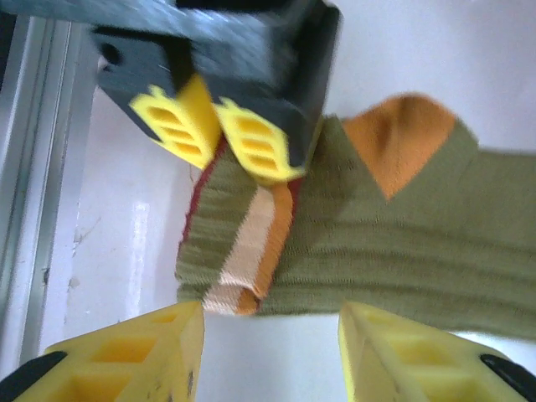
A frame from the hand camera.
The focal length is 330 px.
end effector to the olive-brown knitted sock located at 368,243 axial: 0.05 m
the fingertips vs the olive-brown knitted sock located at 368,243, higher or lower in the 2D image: lower
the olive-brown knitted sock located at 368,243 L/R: right
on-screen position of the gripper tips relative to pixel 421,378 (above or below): above
